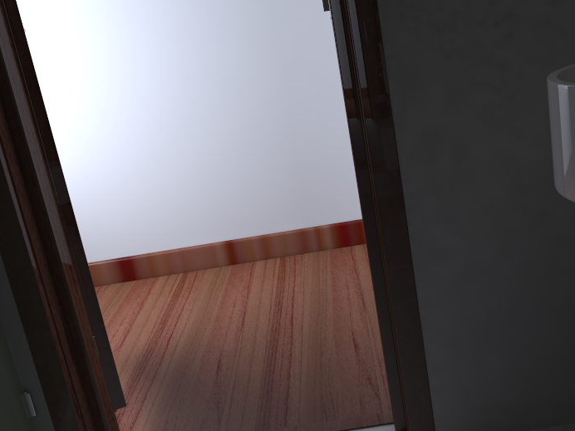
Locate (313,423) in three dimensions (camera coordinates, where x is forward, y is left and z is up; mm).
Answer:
(1892, -68, -538)

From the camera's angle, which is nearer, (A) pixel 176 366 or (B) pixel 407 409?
(B) pixel 407 409

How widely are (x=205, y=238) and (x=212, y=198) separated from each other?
187 mm

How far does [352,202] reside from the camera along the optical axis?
10.5 feet

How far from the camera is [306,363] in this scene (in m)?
2.23

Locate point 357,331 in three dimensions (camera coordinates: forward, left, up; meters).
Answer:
(2.37, -0.23, -0.38)

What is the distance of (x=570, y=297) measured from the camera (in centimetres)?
160

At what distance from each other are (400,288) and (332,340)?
0.78m

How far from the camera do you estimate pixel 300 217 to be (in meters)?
3.21

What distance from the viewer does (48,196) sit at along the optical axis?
1.69 m

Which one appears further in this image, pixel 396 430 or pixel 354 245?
pixel 354 245

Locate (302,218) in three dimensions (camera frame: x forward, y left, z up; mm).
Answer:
(3216, -64, -15)

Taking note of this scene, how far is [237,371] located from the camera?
226 centimetres

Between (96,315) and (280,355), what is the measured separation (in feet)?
2.23

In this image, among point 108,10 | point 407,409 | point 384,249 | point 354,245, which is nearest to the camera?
point 384,249

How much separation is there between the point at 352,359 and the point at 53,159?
3.38ft

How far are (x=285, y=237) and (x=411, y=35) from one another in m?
1.83

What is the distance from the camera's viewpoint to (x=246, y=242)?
3.23 m

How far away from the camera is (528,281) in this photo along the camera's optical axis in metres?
1.59

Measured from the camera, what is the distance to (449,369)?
1.65 metres

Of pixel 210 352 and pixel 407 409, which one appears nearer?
pixel 407 409

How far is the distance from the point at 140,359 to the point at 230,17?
140 centimetres

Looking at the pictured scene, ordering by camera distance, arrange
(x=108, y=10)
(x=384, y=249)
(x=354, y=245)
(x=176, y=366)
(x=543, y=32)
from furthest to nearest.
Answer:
(x=354, y=245) > (x=108, y=10) > (x=176, y=366) > (x=384, y=249) > (x=543, y=32)
